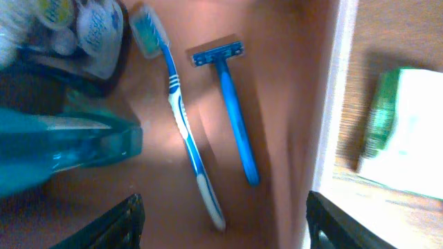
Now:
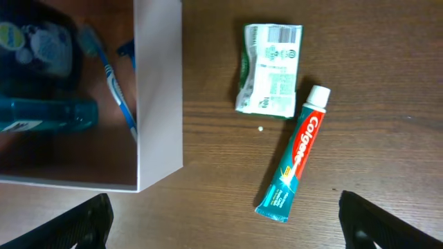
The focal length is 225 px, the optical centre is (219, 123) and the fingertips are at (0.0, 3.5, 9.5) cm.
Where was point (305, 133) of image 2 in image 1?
out of view
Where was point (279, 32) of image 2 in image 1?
out of view
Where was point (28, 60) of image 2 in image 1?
[69, 49]
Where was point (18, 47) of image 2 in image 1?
[61, 24]
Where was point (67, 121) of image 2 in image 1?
[108, 156]
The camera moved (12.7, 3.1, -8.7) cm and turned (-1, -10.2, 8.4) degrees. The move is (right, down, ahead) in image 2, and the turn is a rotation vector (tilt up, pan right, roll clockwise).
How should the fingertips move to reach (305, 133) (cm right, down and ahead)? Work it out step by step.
In image 1: out of view, so can't triangulate
Depth ≈ 22.1 cm
Right of the camera = (x - centre x) × depth / focal length = (305 - 219) × 22.1 / 225 = 8.4 cm
Down from the camera = (y - centre y) × depth / focal length = (133 - 123) × 22.1 / 225 = 1.0 cm
From the fingertips = (right, down, depth) - fingertips = (8.4, 1.0, 22.1) - (0.0, 3.5, 9.5) = (8.4, -2.5, 12.6) cm
Is that point where the fingertips would close? no
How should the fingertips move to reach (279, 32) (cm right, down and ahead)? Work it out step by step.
In image 1: out of view, so can't triangulate
Depth ≈ 21.0 cm
Right of the camera = (x - centre x) × depth / focal length = (279 - 219) × 21.0 / 225 = 5.6 cm
Down from the camera = (y - centre y) × depth / focal length = (32 - 123) × 21.0 / 225 = -8.5 cm
From the fingertips = (right, down, depth) - fingertips = (5.6, -8.5, 21.0) - (0.0, 3.5, 9.5) = (5.6, -12.0, 11.5) cm
Is that point where the fingertips would close? no
